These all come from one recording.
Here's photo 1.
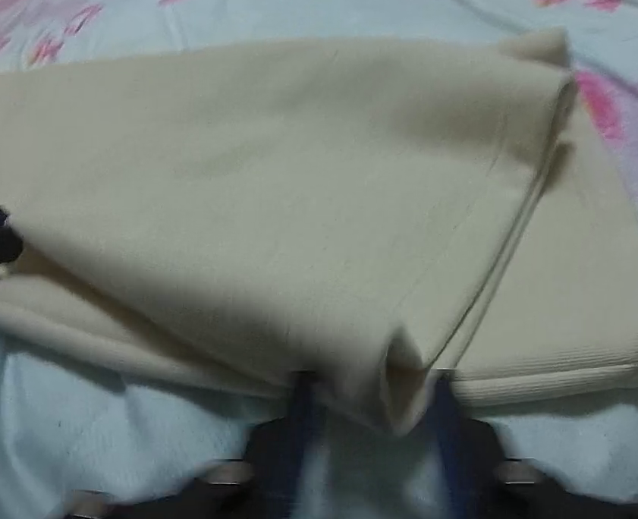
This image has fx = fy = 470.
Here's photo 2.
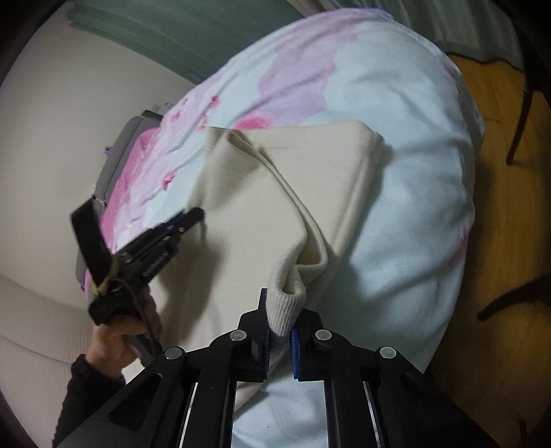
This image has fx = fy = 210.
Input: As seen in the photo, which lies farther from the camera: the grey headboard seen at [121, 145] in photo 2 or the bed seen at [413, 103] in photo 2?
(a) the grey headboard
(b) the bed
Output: a
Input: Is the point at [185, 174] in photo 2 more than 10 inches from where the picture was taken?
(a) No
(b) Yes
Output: b
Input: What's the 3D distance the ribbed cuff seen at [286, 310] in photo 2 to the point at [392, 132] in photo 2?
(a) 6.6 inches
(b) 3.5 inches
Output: a
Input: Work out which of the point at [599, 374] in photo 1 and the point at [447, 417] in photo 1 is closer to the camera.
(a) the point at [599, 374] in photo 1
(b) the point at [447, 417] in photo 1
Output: b
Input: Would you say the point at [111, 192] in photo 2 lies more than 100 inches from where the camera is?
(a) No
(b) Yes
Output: a
